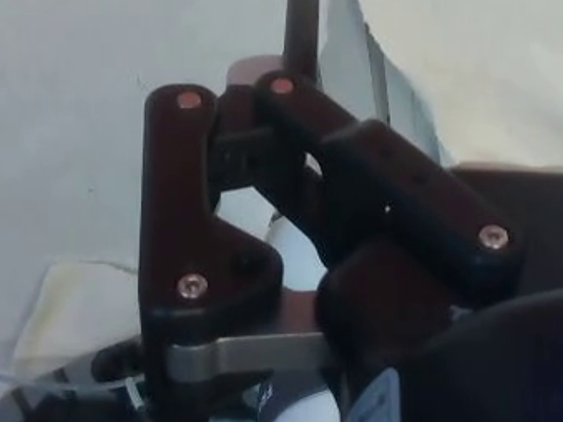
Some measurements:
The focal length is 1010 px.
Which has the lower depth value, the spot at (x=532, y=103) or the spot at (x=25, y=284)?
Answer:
the spot at (x=532, y=103)
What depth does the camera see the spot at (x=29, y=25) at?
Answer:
approx. 60.2 centimeters
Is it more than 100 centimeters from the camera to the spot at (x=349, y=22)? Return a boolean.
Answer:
false
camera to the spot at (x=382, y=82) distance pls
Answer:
approx. 62.1 centimeters
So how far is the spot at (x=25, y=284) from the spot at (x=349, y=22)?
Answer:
approx. 32.5 centimeters
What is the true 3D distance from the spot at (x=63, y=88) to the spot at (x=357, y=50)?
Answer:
approx. 18.2 centimeters
